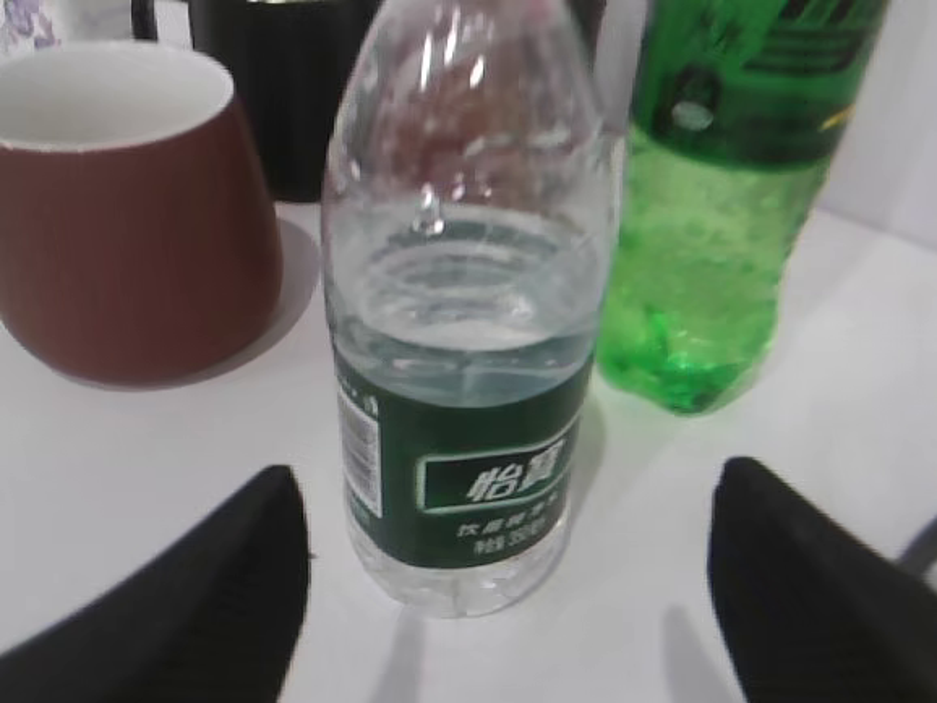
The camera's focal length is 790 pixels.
### Tell me the along-axis distance from the gripper's tips to the green soda bottle.
approx. 10.8 cm

### how much left or right till im lined up with the green soda bottle
5.9 cm to the right

### Looking through the gripper camera, what's the vertical distance between the gripper's aim line and the green soda bottle?
2.9 cm up

